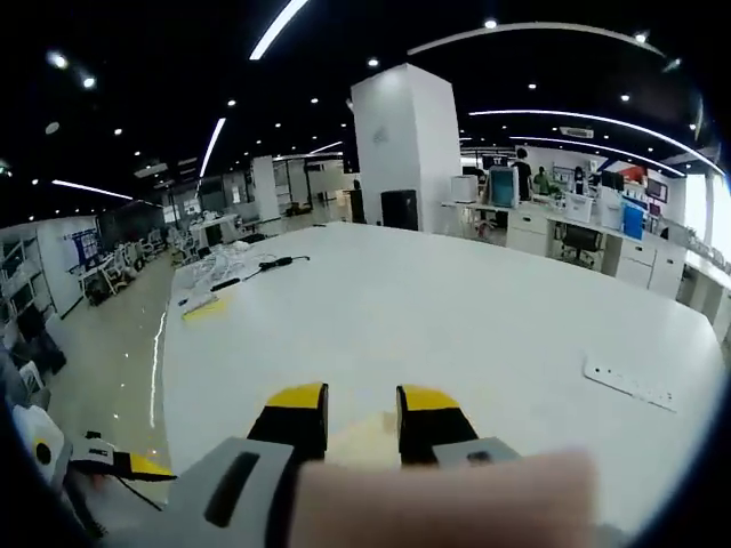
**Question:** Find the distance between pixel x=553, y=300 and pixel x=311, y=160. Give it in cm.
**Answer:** 650.8 cm.

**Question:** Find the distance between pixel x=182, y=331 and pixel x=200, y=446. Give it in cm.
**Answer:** 40.2 cm.

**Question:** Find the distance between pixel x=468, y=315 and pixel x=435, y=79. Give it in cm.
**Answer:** 332.4 cm.

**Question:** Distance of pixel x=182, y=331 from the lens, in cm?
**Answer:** 51.2 cm.

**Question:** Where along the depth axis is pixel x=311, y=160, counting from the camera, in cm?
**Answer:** 580.2 cm.

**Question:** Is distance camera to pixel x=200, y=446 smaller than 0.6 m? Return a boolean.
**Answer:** True

